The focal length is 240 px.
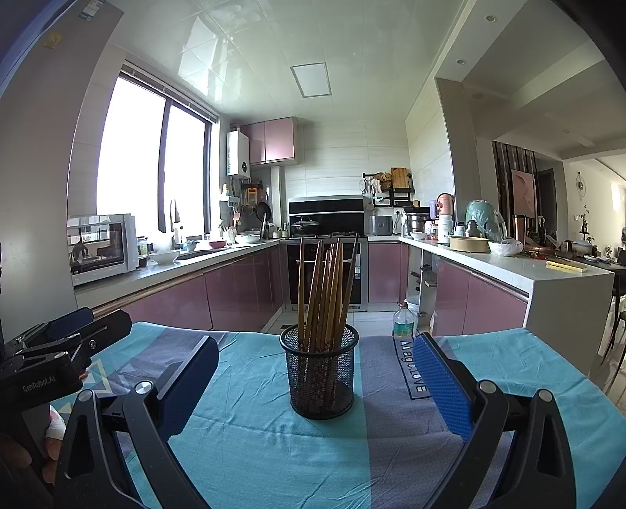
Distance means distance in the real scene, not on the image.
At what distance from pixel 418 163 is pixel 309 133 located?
1367mm

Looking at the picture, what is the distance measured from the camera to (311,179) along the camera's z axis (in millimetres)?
2771

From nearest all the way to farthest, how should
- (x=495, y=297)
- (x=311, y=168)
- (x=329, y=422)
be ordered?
(x=329, y=422), (x=495, y=297), (x=311, y=168)

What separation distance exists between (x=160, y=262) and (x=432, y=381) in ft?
4.200

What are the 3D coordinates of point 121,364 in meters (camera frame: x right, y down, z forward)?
(-0.348, 0.169, 0.303)

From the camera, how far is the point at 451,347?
1.161ft

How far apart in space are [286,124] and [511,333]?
284.2 centimetres

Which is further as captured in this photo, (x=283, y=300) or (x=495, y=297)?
(x=283, y=300)

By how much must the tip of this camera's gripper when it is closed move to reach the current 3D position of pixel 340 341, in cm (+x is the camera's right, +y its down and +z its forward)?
(2.9, 4.6, 14.4)

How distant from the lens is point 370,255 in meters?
2.319

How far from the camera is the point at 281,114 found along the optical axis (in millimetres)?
2305

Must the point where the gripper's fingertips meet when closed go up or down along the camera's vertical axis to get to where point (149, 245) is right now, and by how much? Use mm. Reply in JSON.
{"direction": "up", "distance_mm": 204}

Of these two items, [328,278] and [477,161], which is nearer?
[328,278]

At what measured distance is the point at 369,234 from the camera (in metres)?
2.553

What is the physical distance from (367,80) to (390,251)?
1680 millimetres

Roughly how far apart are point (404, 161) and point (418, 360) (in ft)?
9.856

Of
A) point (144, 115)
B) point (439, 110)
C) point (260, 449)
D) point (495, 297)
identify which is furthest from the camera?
point (439, 110)

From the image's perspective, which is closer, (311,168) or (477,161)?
(477,161)

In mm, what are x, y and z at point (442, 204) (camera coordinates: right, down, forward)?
(949, -487, 1552)

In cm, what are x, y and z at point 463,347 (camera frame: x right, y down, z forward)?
(26.2, 13.4, 34.9)

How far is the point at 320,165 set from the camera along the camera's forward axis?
2.722 metres

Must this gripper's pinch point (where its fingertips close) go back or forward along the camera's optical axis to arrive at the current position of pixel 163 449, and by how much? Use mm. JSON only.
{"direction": "back", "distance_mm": 89}

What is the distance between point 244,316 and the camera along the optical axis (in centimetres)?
160.6

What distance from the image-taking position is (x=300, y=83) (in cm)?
168.5

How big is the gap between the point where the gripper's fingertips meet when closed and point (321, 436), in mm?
161

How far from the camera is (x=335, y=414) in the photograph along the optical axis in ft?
0.787

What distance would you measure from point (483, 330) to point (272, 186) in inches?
105.07
